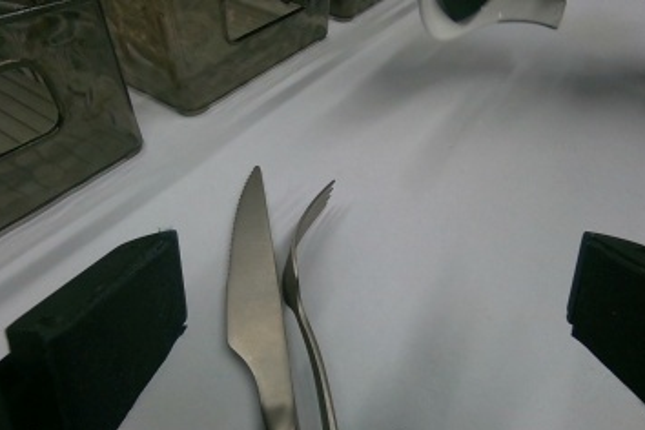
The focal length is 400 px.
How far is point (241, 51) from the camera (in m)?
0.24
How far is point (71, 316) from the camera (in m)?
0.06
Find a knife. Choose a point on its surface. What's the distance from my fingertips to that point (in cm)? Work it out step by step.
Where the fingertips would meet: pixel (374, 245), depth ≈ 11.4 cm
Knife: pixel (255, 317), depth ≈ 15.0 cm
Ahead = object depth - fingertip depth = 15.0 - 11.4 = 3.6 cm
Right of the fingertips ≈ -4.2 cm
Down from the fingertips ≈ 3.0 cm
Distance = √(ahead² + right² + down²) = √(3.6² + (-4.2)² + 3.0²) = 6.3 cm
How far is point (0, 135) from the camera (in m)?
0.20
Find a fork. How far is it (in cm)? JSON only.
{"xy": [290, 285], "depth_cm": 15.8}
